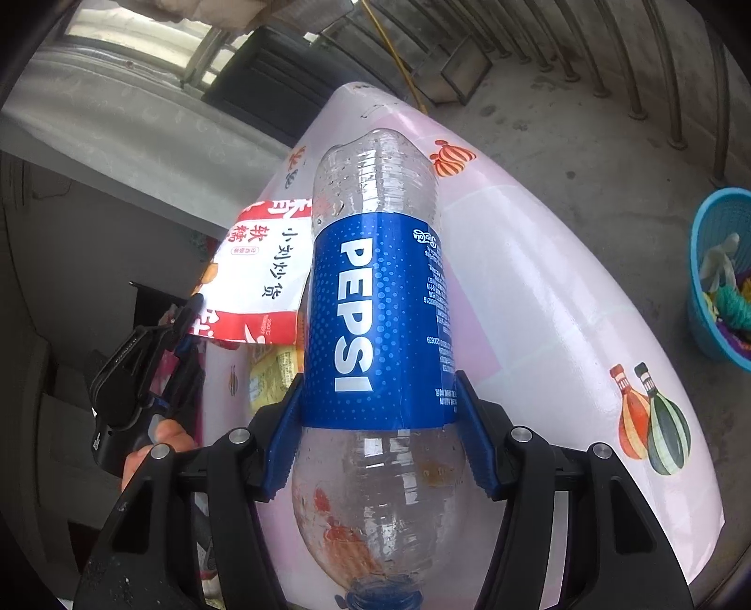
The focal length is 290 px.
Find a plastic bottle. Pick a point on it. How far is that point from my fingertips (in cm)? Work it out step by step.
Where the fingertips would meet: at (384, 387), depth ~ 12.9 cm
Plastic bottle: at (379, 464), depth ~ 8.8 cm
Ahead = object depth - fingertip depth = 8.8 - 12.9 = -4.1 cm
Right of the fingertips ~ -0.2 cm
Down from the fingertips ~ 1.7 cm
Straight-line distance = sqrt(ahead**2 + right**2 + down**2) = sqrt((-4.1)**2 + (-0.2)**2 + 1.7**2) = 4.4 cm
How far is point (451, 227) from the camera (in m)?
0.166
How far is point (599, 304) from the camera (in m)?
0.103
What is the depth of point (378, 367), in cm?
9.0
